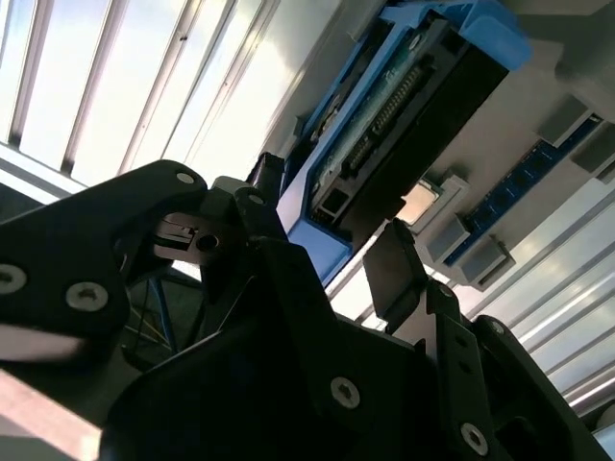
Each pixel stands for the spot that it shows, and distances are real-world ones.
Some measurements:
Distance of point column 257, row 226 relative to point column 226, row 64? Answer: Around 7.3 in
Distance of point column 332, row 95 relative to point column 16, row 141? Answer: Around 9.6 in
Distance of point column 120, row 378 relative to point column 329, row 402? Answer: Around 1.4 in
